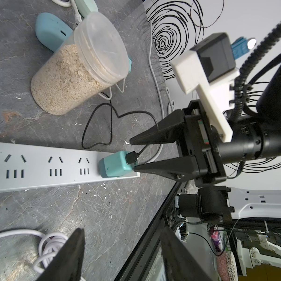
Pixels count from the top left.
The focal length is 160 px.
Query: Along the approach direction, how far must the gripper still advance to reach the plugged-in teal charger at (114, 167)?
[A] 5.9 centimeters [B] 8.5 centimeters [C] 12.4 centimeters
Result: C
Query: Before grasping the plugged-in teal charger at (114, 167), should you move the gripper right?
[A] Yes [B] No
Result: B
